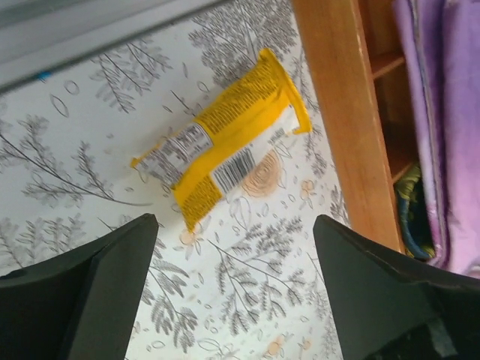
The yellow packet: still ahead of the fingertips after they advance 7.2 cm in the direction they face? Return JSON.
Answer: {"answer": false}
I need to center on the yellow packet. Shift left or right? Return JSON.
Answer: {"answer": "left"}
